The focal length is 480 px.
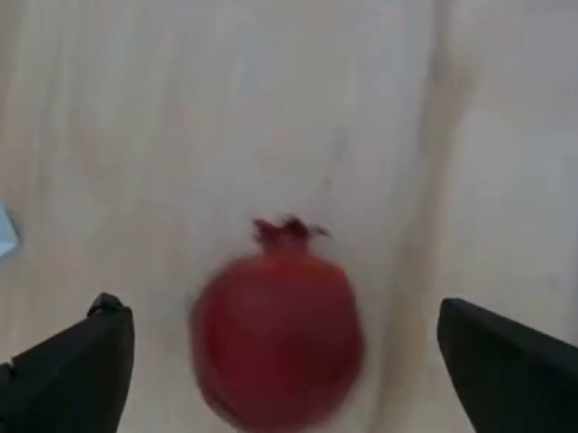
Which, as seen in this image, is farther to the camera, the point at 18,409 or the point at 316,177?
the point at 316,177

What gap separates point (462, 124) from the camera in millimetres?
148

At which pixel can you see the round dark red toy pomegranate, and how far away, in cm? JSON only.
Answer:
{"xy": [279, 342], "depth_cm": 10.6}

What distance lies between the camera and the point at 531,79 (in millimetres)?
148

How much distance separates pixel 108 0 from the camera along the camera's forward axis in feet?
0.536

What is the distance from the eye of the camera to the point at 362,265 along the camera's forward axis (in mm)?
146

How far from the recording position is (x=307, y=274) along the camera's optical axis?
11.5 centimetres

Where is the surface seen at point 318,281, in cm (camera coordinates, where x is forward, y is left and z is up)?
(11.4, -0.6, -1.5)

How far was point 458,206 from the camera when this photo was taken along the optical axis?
14.6cm

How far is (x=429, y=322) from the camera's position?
0.466 ft

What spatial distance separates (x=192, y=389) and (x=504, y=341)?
9.4 centimetres

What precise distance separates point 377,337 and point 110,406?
0.081 meters

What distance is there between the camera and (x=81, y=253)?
0.503 feet

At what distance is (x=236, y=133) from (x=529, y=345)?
102 millimetres

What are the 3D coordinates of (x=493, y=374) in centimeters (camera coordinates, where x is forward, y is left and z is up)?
(9.0, -3.7, -2.9)

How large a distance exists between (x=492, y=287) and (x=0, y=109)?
17.1 cm

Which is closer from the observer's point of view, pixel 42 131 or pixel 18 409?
pixel 18 409
